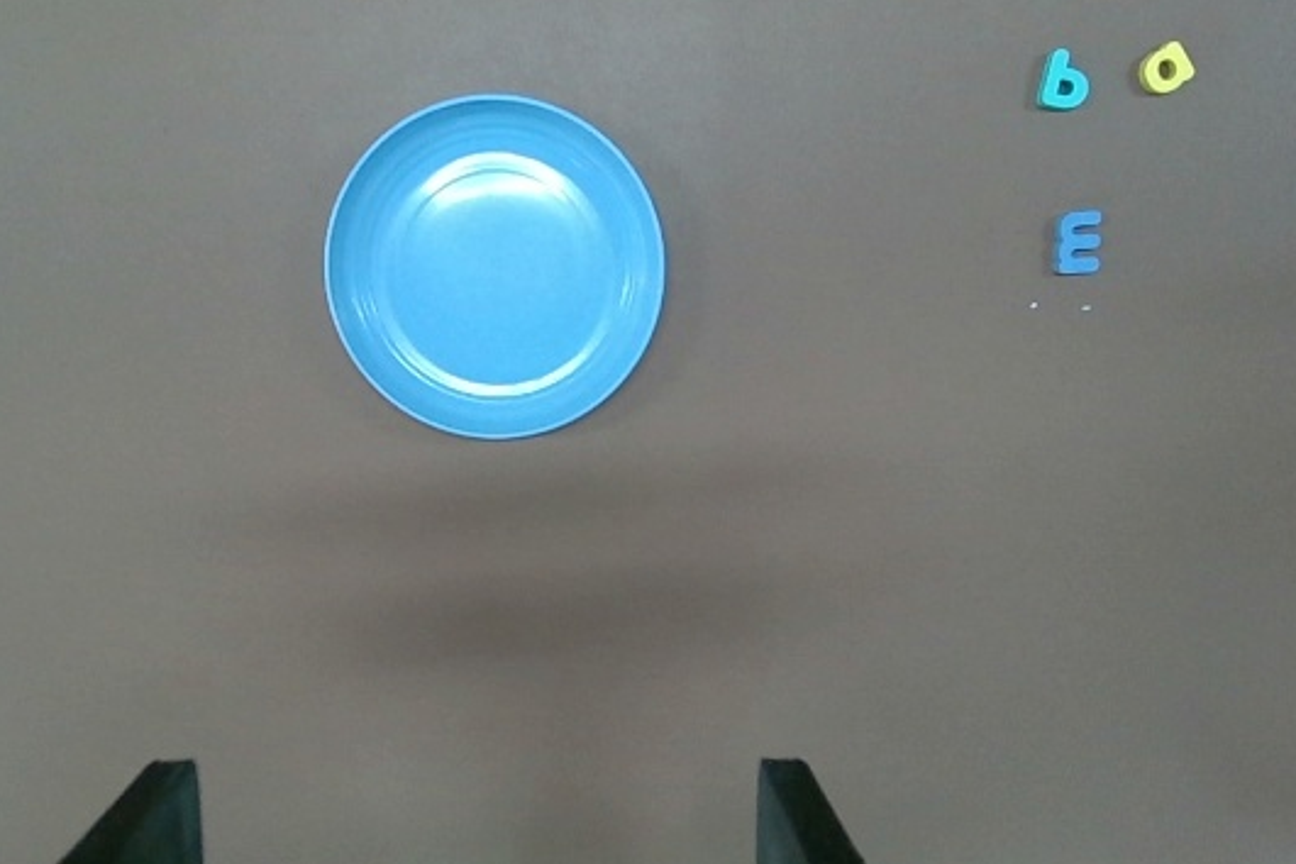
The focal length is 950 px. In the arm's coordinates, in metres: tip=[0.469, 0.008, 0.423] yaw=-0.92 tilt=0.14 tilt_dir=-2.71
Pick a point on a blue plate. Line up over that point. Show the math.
Blue plate: at (494, 267)
Going straight down, the gripper lands at: (545, 369)
Error right in the image ≈ -0.028 m
Error up in the image ≈ 0.062 m
Image right, in the arm's axes = (cos(yaw), sin(yaw)) = (cos(-0.92), sin(-0.92)) = (0.606, -0.796)
Image up, in the arm's axes = (-sin(yaw), cos(yaw)) = (0.796, 0.606)
Move = error right · image right + error up · image up = -0.028 · (0.606, -0.796) + 0.062 · (0.796, 0.606) = (0.032, 0.060) m
Goal = tip + move = (0.469, 0.008) + (0.032, 0.060) = (0.501, 0.068) m
Length of the move = √(0.032² + 0.060²) = 0.068 m
Already lined up (within 0.02 m)? 0.068 ≥ 0.02, so no
